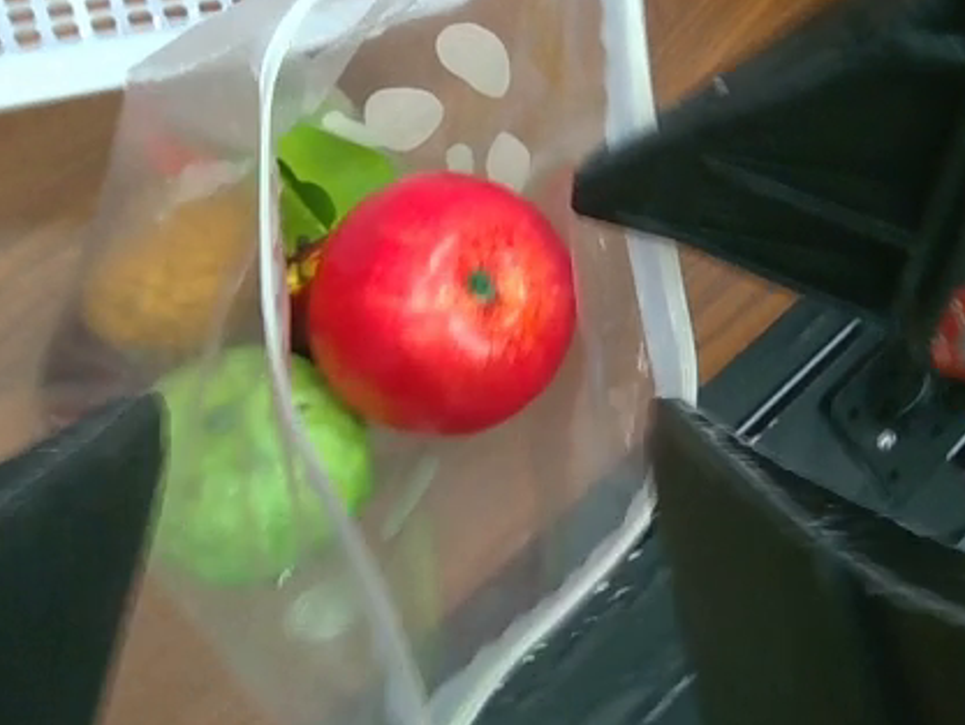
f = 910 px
[request] In which direction, leftward or rightward from the camera, would a sideways sweep of the bumpy green fruit located at (241, 517) bring it into contact with the red apple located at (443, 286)?
A) leftward
B) rightward
[reply] B
[request] Would 'it's to the right of the bumpy green fruit located at (241, 517)' be a correct hint for locating the red apple in this photo?
A) no
B) yes
[reply] B
